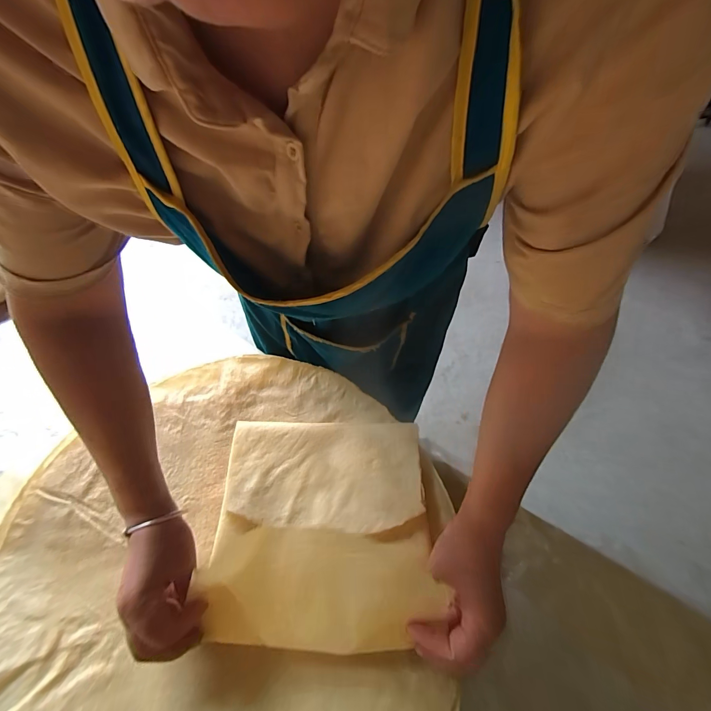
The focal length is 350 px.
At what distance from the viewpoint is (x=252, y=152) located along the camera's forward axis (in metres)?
0.19

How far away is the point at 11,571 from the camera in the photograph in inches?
15.07

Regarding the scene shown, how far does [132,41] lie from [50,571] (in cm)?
50.6

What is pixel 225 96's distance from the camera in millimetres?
156

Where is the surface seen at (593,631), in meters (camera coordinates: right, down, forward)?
(0.266, 0.310, 0.394)

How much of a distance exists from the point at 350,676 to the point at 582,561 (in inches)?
11.97

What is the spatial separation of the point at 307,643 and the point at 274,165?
0.41m

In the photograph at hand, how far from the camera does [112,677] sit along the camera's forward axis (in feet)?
1.12

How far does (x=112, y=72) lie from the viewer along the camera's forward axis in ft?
0.57

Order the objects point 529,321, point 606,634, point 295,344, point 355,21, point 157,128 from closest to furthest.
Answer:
point 355,21 → point 157,128 → point 529,321 → point 606,634 → point 295,344

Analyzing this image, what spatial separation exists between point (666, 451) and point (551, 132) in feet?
5.44

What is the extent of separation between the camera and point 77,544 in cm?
40.3

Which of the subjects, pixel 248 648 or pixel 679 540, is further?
pixel 679 540

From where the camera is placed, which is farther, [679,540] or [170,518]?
[679,540]

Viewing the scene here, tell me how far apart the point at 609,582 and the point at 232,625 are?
1.413 ft

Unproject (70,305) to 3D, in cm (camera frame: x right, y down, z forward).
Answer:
(-24.7, -4.3, 30.2)

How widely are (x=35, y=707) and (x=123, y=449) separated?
239 millimetres

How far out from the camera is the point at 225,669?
13.85 inches

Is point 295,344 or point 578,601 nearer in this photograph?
point 578,601

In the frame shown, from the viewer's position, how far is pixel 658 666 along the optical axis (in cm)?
37.2

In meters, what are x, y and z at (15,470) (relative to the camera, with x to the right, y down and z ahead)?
(-0.470, 0.160, 0.478)

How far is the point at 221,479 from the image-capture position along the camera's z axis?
0.46 m

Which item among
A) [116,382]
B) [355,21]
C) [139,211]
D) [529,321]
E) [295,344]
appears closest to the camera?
[355,21]
